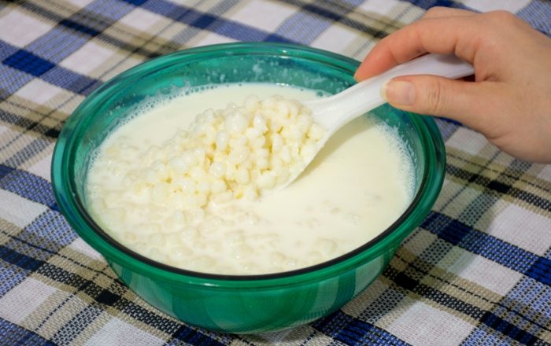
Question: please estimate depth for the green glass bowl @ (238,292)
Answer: 58.7 centimetres.

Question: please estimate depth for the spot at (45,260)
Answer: 71.3 centimetres.

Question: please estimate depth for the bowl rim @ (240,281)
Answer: 58.1 centimetres.

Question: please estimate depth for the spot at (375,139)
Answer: 71.5 centimetres.

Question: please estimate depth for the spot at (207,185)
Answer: 65.1 centimetres.

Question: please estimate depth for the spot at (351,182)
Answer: 68.1 centimetres.

